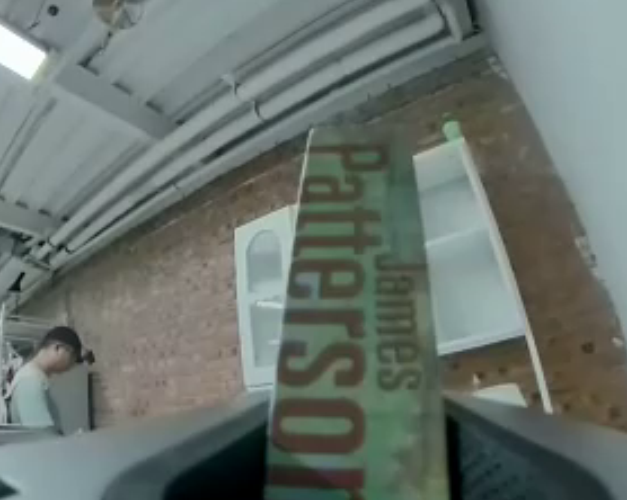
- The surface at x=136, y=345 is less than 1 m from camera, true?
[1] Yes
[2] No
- [2]
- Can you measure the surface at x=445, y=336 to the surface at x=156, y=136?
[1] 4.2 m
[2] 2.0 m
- [2]
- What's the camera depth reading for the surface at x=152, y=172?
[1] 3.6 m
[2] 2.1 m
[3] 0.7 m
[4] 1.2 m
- [2]
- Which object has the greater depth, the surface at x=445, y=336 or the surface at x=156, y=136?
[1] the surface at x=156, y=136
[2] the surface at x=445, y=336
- [1]
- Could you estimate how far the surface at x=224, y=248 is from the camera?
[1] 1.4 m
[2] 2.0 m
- [2]
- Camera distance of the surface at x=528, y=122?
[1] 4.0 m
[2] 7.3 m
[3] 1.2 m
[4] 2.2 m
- [3]
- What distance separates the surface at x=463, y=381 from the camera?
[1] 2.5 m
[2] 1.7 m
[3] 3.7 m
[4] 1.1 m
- [4]
